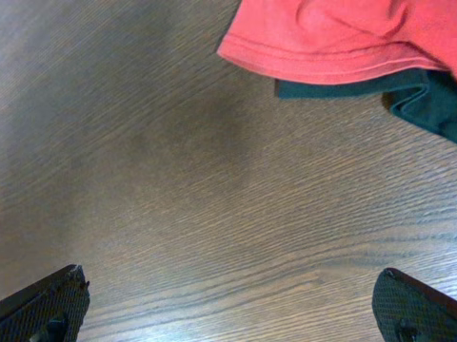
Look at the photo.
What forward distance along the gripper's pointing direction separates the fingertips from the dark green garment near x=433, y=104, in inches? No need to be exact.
about 5 in
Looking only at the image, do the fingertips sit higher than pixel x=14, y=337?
yes
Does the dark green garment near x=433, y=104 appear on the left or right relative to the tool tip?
right
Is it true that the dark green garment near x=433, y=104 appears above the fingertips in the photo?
yes
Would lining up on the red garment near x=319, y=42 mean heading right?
yes
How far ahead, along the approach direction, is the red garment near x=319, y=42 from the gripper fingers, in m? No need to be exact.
about 0.16 m
